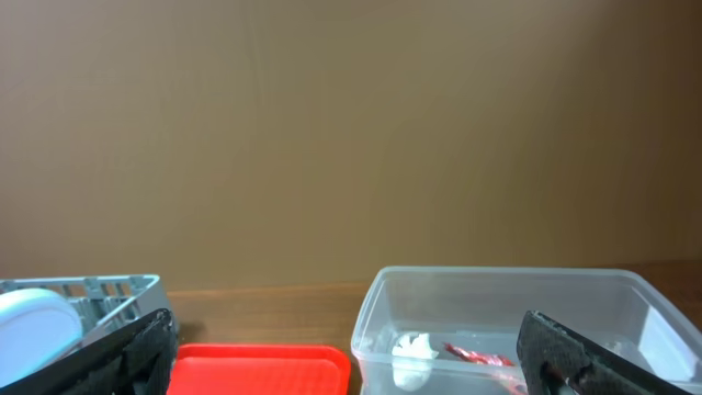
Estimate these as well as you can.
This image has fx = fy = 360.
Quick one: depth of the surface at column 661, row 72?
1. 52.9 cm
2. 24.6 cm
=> 1
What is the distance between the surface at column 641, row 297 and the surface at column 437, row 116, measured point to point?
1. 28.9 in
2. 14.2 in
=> 2
